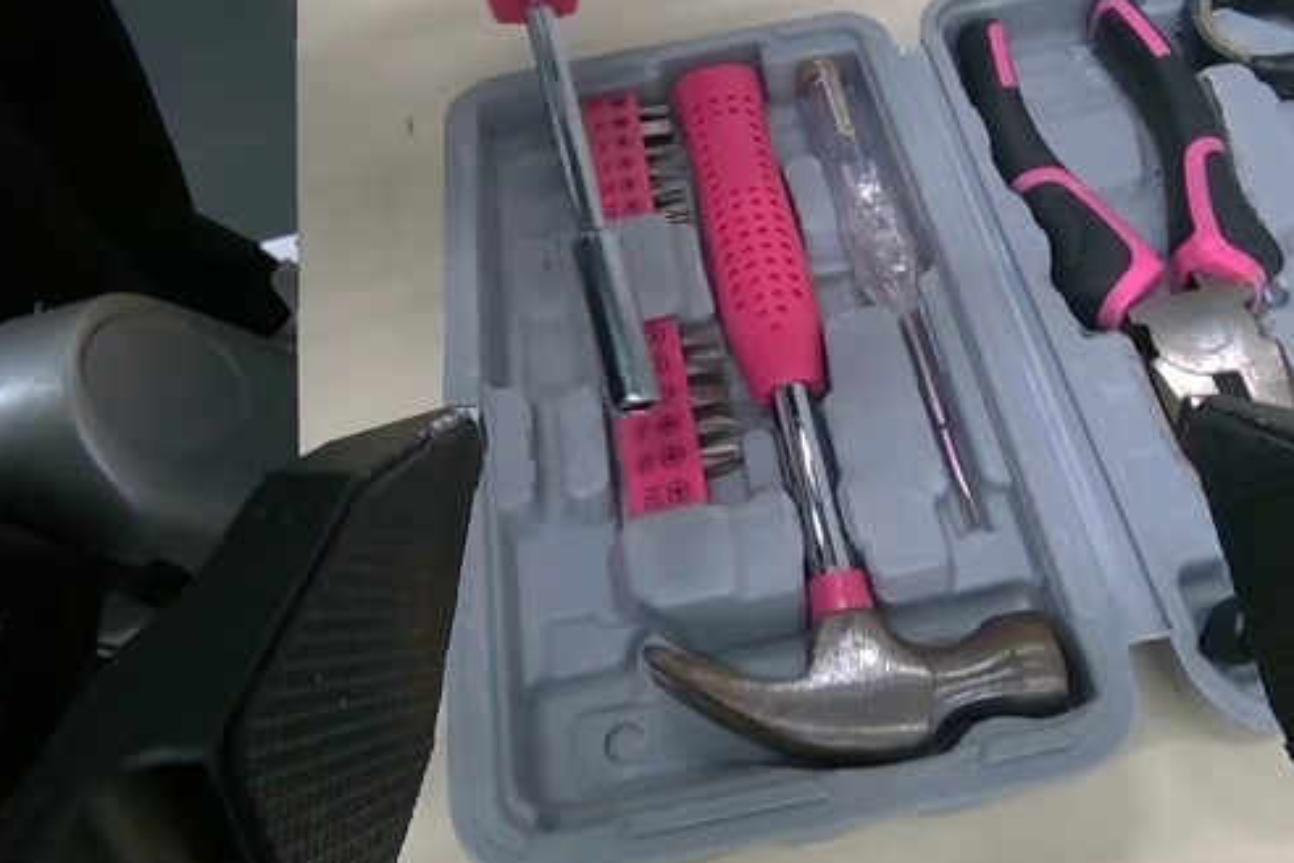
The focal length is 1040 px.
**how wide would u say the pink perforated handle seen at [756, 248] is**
Probably around 2.1cm.

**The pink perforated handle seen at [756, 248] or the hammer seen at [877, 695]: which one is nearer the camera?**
The hammer.

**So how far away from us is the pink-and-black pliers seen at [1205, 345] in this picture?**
About 21.3cm.

